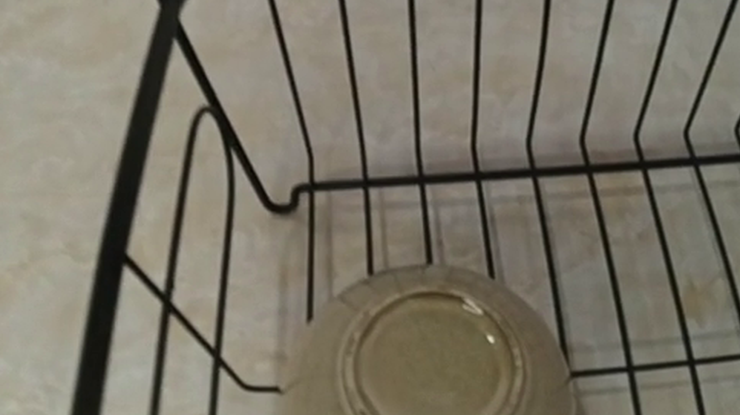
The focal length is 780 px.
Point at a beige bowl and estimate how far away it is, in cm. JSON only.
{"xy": [425, 379], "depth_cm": 24.3}
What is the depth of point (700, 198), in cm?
36.8
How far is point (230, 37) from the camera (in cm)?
46.3
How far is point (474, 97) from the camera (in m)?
0.35
